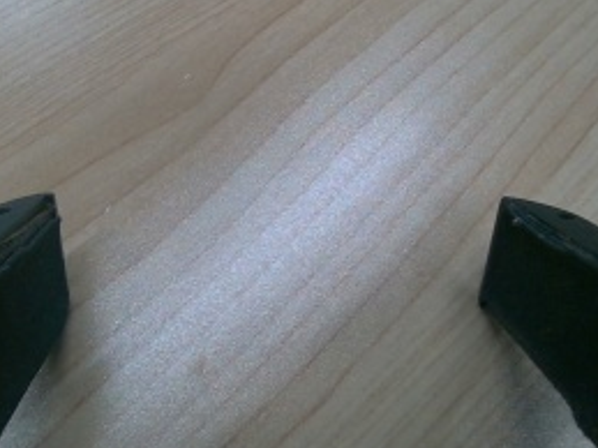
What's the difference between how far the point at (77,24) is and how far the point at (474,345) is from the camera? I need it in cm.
2.1 centimeters
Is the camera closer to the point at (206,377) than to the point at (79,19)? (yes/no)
yes
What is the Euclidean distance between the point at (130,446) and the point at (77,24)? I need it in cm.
10.5 centimeters
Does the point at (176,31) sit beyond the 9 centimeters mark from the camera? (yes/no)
yes
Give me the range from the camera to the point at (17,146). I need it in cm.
11.0 centimeters
